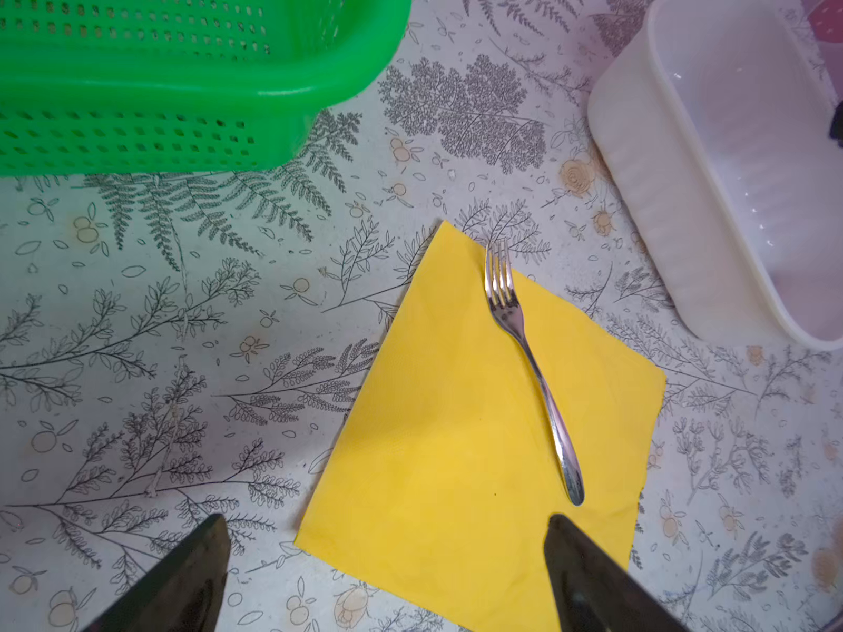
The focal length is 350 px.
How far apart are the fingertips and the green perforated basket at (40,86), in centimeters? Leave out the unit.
14.6
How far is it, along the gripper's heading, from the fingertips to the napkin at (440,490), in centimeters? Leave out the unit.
8.2
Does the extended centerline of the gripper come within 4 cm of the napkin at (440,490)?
no
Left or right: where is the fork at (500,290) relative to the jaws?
right
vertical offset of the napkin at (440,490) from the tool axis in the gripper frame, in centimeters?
down by 8.0
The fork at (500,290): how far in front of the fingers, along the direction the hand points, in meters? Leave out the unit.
0.160
